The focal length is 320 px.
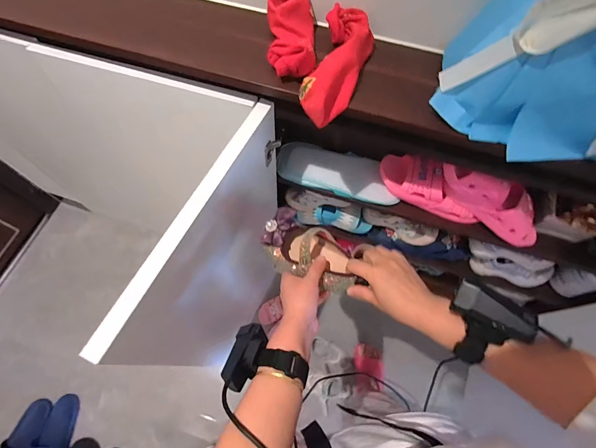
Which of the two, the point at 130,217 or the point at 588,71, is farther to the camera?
the point at 130,217

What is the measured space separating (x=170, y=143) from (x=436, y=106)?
1.04 meters

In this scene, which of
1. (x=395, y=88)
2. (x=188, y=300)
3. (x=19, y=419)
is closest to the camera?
(x=395, y=88)

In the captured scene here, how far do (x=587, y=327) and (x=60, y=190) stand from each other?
186.2 cm

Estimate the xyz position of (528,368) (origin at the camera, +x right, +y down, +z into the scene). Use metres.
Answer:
(0.218, 0.136, 0.309)

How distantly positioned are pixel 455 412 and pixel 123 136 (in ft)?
5.07

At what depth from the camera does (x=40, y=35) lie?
51.7 centimetres

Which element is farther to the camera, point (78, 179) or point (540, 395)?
point (78, 179)

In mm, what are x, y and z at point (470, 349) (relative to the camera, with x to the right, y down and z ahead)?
(184, 133, 346)

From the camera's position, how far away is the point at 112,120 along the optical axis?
1.06m

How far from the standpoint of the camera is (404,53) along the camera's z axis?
0.49m

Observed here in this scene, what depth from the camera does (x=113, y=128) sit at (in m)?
1.08

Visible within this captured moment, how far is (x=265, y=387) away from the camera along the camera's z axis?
34.5 cm

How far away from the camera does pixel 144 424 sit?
108.4 centimetres

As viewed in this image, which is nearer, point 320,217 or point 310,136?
point 310,136

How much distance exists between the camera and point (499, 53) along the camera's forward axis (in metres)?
0.35

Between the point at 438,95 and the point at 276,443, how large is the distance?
1.446 ft

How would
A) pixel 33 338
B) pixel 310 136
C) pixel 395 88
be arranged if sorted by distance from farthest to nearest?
pixel 33 338 → pixel 310 136 → pixel 395 88

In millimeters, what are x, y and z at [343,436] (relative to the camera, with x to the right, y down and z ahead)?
(60, 282, 431)

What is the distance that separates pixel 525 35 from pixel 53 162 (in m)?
1.42

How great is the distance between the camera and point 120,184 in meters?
1.28

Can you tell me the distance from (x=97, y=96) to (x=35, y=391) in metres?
1.05

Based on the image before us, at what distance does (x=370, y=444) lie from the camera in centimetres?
39.7
